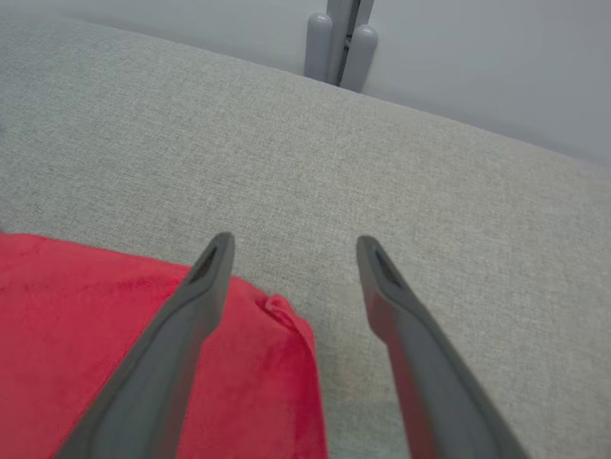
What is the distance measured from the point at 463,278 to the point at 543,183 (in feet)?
0.36

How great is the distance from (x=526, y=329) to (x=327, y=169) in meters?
0.15

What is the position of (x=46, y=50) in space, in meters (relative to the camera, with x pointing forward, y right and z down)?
(0.244, -0.216, -0.150)

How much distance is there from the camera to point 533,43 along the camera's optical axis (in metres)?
0.39

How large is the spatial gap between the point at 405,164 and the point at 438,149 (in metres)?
0.03

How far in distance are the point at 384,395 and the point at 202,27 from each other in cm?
62.4

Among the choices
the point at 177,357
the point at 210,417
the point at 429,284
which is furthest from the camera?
the point at 429,284

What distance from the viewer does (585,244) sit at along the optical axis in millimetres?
207

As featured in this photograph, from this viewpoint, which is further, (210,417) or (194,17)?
(194,17)

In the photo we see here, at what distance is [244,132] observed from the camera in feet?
0.72

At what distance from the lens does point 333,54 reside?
0.51m

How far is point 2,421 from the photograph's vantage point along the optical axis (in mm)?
132

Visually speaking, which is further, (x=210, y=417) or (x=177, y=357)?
(x=210, y=417)

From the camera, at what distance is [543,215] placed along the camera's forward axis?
214 mm

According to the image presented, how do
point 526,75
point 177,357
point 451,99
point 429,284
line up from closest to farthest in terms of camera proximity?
point 177,357, point 429,284, point 526,75, point 451,99

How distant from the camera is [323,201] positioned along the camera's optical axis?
199 mm

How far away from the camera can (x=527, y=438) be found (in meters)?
0.16

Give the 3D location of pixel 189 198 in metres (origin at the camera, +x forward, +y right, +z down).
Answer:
(0.191, -0.072, -0.019)

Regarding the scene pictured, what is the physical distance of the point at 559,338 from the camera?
17.9 cm

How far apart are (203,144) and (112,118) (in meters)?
0.07

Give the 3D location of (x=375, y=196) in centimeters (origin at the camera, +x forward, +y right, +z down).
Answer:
(20.6, 4.5, -2.2)

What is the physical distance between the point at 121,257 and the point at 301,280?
9.9 centimetres

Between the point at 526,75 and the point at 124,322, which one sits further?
the point at 526,75
